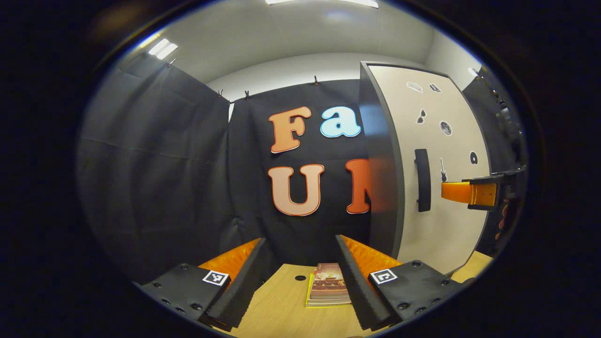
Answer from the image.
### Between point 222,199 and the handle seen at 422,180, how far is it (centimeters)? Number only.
92.1

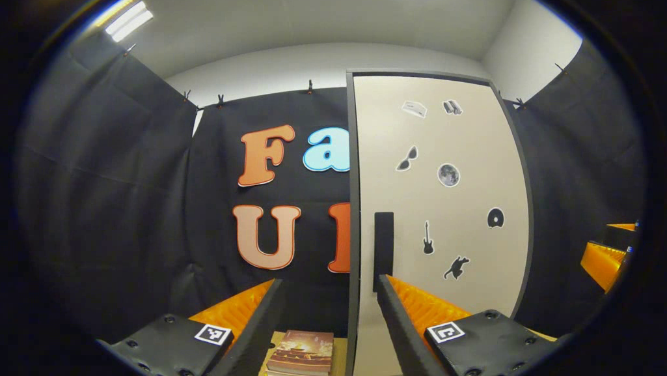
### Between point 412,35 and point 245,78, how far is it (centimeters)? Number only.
187.9

